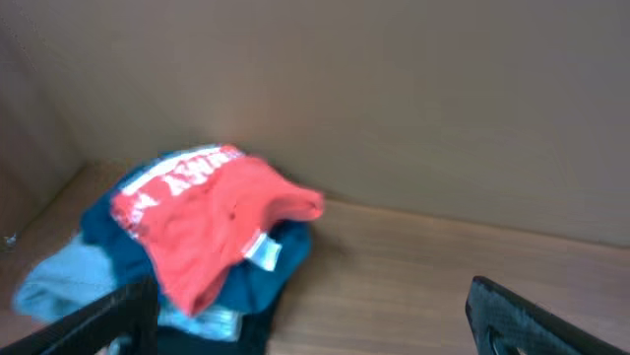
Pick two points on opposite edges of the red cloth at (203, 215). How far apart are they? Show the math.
Real span: about 17.8 cm
Edge pixels: (151, 258), (267, 165)
Apparent span = sqrt((267 - 151)^2 + (258 - 165)^2) = 149 px
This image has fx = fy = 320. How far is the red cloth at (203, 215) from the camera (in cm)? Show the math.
Distance from the camera = focal length * real span / apparent span = 320 * 17.8 / 149 = 38.2 cm
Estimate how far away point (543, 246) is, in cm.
53.8
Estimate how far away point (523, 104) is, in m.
0.384
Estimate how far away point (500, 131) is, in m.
0.417
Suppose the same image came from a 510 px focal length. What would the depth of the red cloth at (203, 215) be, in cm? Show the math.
Distance from the camera = focal length * real span / apparent span = 510 * 17.8 / 149 = 60.9 cm
